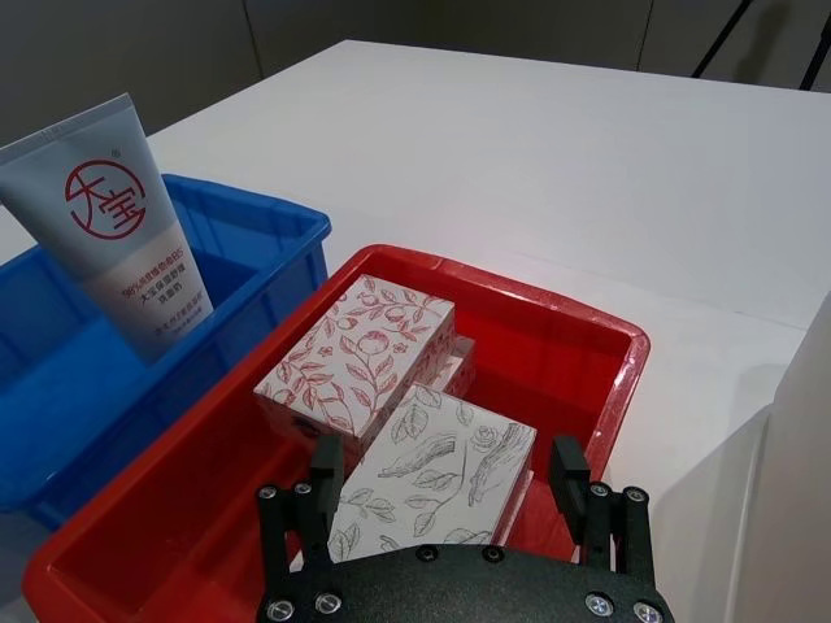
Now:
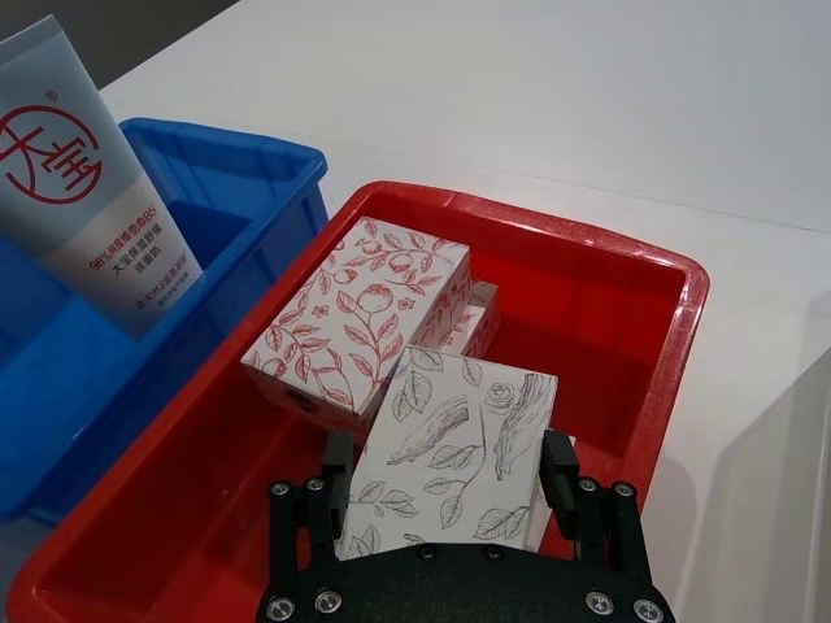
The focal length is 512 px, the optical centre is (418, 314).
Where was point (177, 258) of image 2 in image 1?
[194, 295]
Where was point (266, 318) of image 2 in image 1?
[273, 355]
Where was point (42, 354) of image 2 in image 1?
[49, 377]
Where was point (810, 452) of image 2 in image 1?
[736, 501]
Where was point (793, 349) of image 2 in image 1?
[726, 413]
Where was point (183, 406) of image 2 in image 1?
[192, 422]
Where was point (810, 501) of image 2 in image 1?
[734, 543]
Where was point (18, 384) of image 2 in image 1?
[23, 403]
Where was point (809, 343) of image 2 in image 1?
[739, 408]
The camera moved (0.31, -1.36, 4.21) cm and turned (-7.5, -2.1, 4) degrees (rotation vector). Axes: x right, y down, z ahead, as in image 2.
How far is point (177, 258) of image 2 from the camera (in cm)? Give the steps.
In image 1: (194, 295)
Lens distortion: small
Corrected for the turn = (194, 295) rotated by (7.5, 2.1, -4) degrees = (211, 243)
Disparity in x = 211 - 177 = 34 px
Pixels from centre = 211 - 418 = -207 px
Depth = (focal length × move right - pixels from centre × move ahead) / disparity = (512 × 0.31 - (-207) × 4.21) / 34 = (158.72 - (-871.47)) / 34 = 1030.19 / 34 = 30.3 cm
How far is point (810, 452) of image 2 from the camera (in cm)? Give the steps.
In image 1: (736, 501)
Lens distortion: small
Corrected for the turn = (736, 501) rotated by (7.5, 2.1, -4) degrees = (761, 409)
Disparity in x = 761 - 810 = -49 px
Pixels from centre = 761 - 418 = 343 px
Depth = (focal length × move right - pixels from centre × move ahead) / disparity = (512 × 0.31 - 343 × 4.21) / (-49) = (158.72 - 1444.03) / (-49) = -1285.31 / (-49) = 26.2 cm
